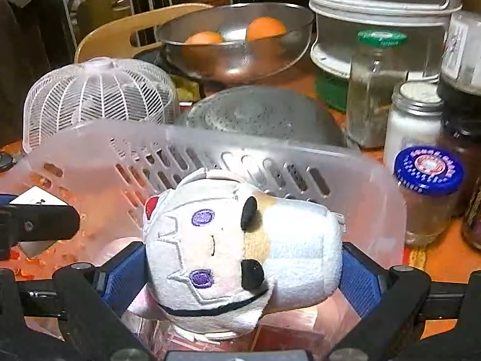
Input: Hey, how wide's the soft white plush toy? [inches]
Output: 2.6 inches
